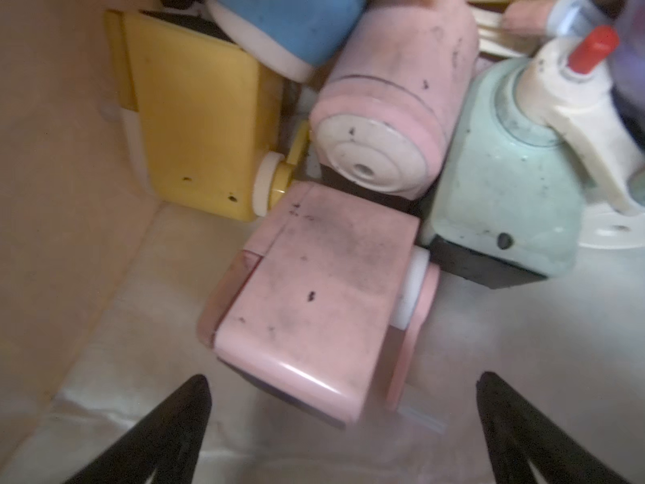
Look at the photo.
Question: Can you tell how far the boxy pink pencil sharpener at (319, 302) is from the camera (centimetres)? Answer in a sentence.
Answer: Judging by eye, the boxy pink pencil sharpener at (319, 302) is 9.3 centimetres from the camera.

Question: Tell me the distance from the camera to the yellow sharpener at (198, 125). In centimetres, please. Answer in a sentence.
Answer: The distance between the lens and the yellow sharpener at (198, 125) is 12.9 centimetres.

Question: At what distance from the camera does the spot at pixel (170, 416) appear (centimetres)? Answer in a sentence.
Answer: From the lens, the spot at pixel (170, 416) is about 8.0 centimetres away.

